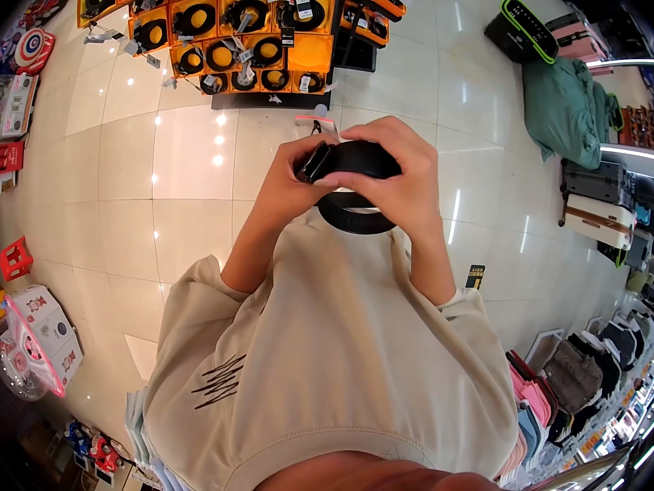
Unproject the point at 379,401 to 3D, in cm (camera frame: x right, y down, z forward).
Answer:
(4.7, 13.6, 18.7)

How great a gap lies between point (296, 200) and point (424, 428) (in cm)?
26.1

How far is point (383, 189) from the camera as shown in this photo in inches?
9.24

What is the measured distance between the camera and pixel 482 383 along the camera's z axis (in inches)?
8.80

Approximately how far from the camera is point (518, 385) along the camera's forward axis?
3.579 feet

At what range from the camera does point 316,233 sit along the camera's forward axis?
0.460m

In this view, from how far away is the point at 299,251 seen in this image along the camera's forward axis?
41.3 cm

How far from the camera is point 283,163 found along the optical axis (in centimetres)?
25.4

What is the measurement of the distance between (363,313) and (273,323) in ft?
0.357

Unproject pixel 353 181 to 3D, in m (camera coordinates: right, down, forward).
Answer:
(0.025, -0.060, 0.234)

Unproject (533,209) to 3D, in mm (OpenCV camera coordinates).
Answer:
(1708, -314, 1558)

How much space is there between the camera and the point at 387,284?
0.377 meters

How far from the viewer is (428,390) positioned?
20.4 centimetres

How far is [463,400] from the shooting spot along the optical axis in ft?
0.652
